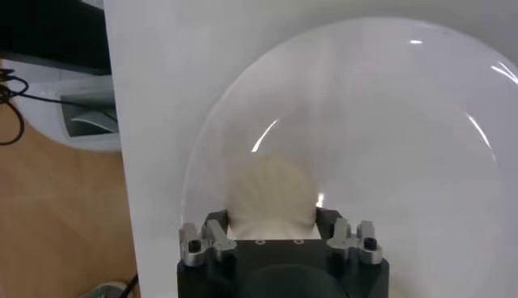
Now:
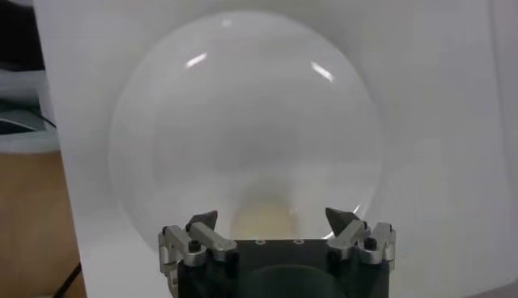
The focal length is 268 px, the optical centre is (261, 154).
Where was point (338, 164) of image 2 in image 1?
[495, 240]
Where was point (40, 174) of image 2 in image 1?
[117, 170]
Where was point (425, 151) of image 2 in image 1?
out of view
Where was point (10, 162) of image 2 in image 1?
[94, 157]
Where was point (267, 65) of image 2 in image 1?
[398, 91]
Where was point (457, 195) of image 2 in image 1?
out of view
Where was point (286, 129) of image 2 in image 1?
[418, 183]
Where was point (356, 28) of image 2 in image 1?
out of view
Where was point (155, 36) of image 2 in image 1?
[243, 52]
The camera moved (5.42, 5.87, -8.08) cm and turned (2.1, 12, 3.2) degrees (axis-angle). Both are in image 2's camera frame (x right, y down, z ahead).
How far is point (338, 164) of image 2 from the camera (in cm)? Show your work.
Match in image 1: (495, 240)
Lens distortion: small
With the camera's turn undone = (495, 240) rotated by (-2.1, -12, -3.2) degrees = (416, 228)
Parallax in x = 416 - 338 = 78 px
Pixels from centre = 416 - 261 = 155 px
Depth = (focal length · move right - pixels from centre · move ahead) / parallax = (268 · 5.42 - 155 · (-8.08)) / 78 = (1452.56 - (-1252.4)) / 78 = 2704.96 / 78 = 34.7 cm
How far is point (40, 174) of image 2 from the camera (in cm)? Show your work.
Match in image 1: (117, 170)
Lens distortion: small
With the camera's turn undone = (117, 170) rotated by (-2.1, -12, -3.2) degrees = (35, 194)
Parallax in y = 194 - 174 = 20 px
Pixels from centre = 194 - 154 = 40 px
Depth = (focal length · move down - pixels from centre · move ahead) / parallax = (268 · 5.87 - 40 · (-8.08)) / 20 = (1573.16 - (-323.2)) / 20 = 1896.36 / 20 = 94.8 cm
